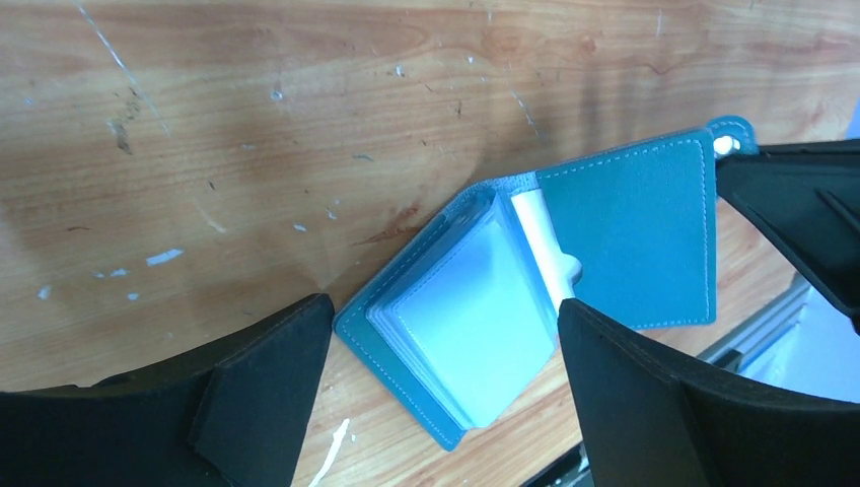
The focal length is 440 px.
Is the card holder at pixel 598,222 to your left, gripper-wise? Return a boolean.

false

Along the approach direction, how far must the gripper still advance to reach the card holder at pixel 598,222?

about 4.1 cm

